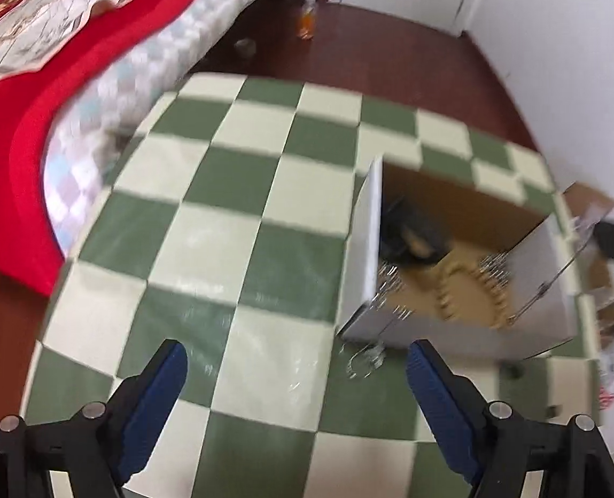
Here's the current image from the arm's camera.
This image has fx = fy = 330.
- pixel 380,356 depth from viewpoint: 24 centimetres.
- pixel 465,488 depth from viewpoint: 19 centimetres.
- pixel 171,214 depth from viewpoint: 27 centimetres.
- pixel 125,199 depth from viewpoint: 27 centimetres.
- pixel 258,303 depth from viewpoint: 25 centimetres.
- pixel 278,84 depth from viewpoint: 39 centimetres.
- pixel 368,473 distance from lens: 19 centimetres.
